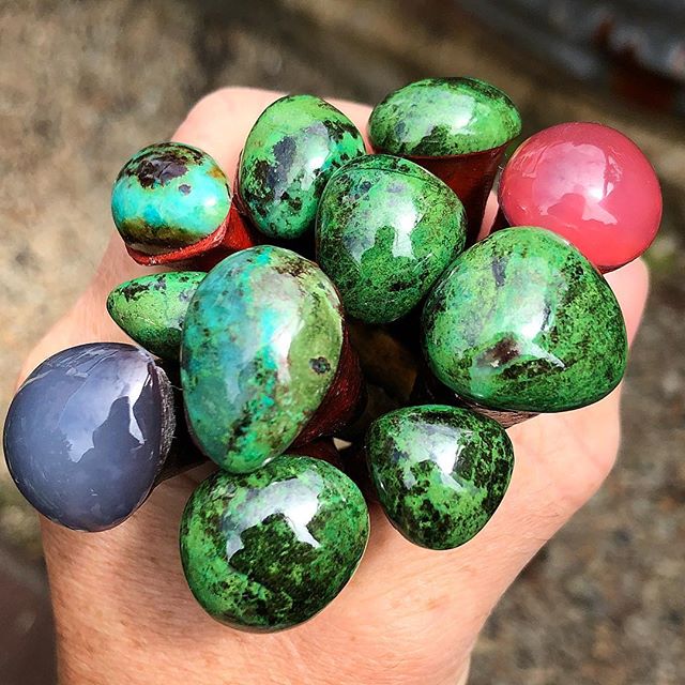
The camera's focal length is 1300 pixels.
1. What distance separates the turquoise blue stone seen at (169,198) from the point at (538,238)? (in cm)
5.2 centimetres
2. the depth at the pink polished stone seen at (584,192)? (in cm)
18.0 centimetres
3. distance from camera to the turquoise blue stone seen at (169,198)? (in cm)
18.2 centimetres
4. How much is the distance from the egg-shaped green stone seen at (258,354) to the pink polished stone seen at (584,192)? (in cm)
5.3 centimetres
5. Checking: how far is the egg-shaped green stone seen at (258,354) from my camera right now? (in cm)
15.9 centimetres
